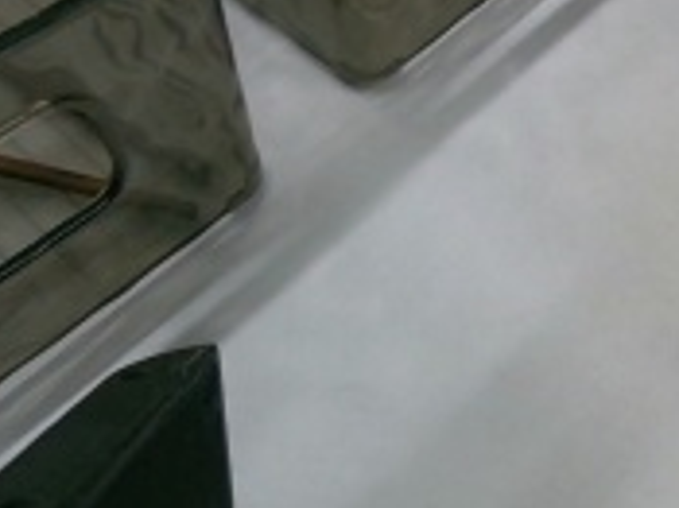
[request] For the point at (642, 106) and the point at (471, 486), which is farther from the camera?
[reply] point at (642, 106)
[request] What's the depth to the point at (517, 308), in centimeters? Digits only.
[reply] 19.5
[request] Need depth of the point at (362, 52) from the camera. Answer in centimeters. Digits only.
[reply] 22.0
[request] Please report the distance between the lens and the point at (669, 122). Answer in centimeters. Digits only.
[reply] 21.8
[request] What is the direct line distance between the point at (669, 122) and the point at (471, 486), in centimeters? Digits only.
[reply] 11.3
[request] i need the depth for the point at (490, 219)
Answer in centimeters. Digits only.
[reply] 20.8
[request] The point at (591, 137) is how far from the camera, in centimeters? Digits only.
[reply] 21.8
